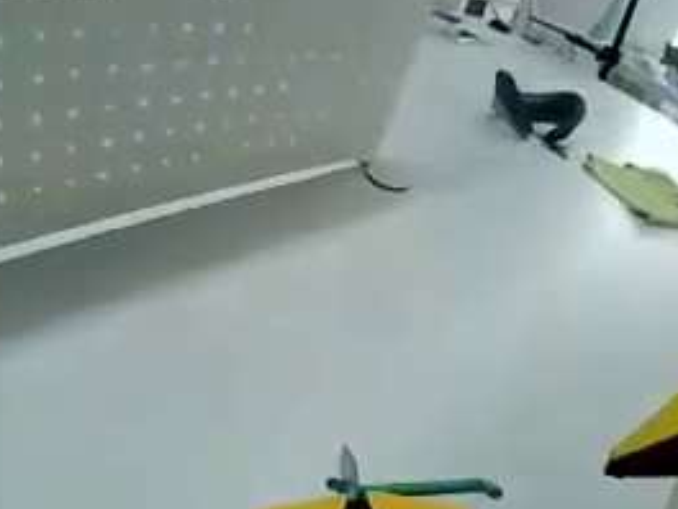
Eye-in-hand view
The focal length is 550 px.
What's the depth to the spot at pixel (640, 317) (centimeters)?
49.6 cm
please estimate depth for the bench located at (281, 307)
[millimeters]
372 mm
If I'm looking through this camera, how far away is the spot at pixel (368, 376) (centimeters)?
34.2 cm
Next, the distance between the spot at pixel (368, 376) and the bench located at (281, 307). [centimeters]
7.8 cm
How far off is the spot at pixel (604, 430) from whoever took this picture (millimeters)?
352 mm
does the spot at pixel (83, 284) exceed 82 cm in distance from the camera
no
